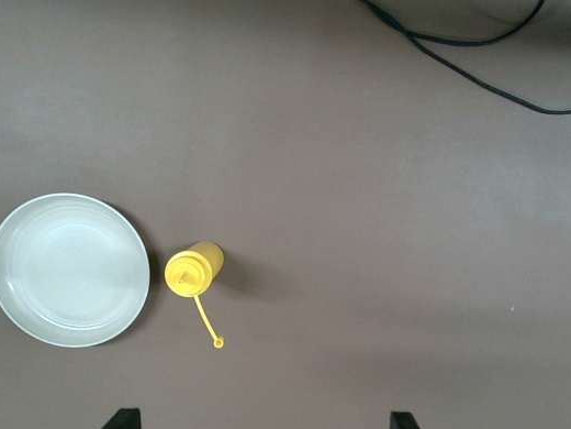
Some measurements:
Query: If the robot grabbed at the view's centre and missed the plate at x=68, y=261, which way should the next attempt move, left or right?
Result: Left
Query: Would turning the camera left swing it away from or toward the plate at x=68, y=261?
Result: Toward
